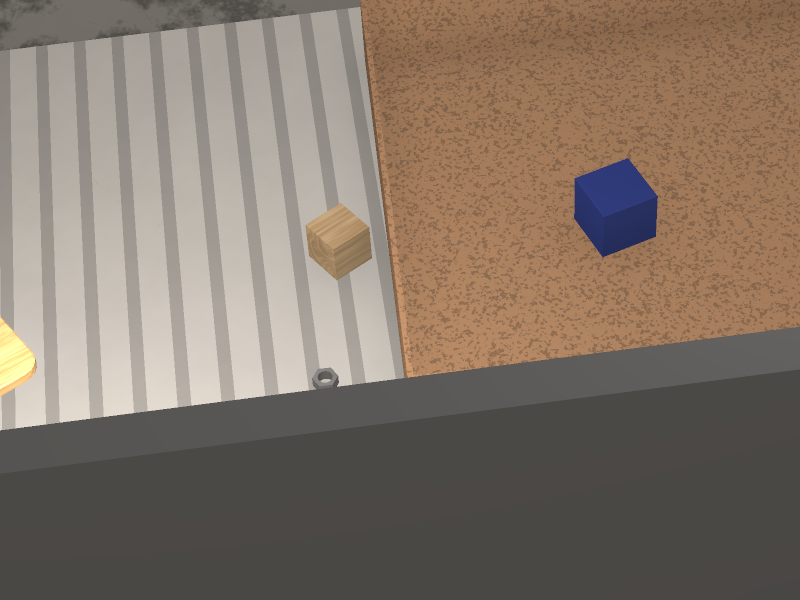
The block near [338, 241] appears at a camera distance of 1.6 m.
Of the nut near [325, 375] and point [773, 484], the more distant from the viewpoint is the nut near [325, 375].
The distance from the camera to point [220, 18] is 2.0 m.
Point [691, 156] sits 1.7 m from the camera.
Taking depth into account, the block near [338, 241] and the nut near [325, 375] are 0.1 m apart.
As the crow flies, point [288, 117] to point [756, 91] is 0.4 m.
